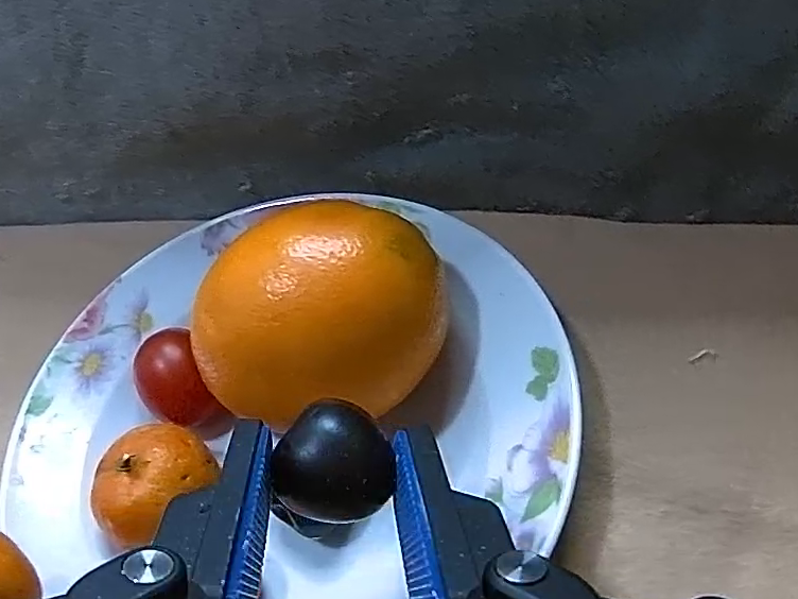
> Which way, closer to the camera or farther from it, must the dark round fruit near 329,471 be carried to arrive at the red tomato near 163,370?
Farther.
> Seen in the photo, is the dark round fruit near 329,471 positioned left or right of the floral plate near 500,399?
Left.
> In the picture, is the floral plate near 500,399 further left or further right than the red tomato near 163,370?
Right.
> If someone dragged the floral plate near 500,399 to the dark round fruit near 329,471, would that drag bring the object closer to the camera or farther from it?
Closer.
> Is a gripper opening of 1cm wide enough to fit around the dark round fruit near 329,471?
No.
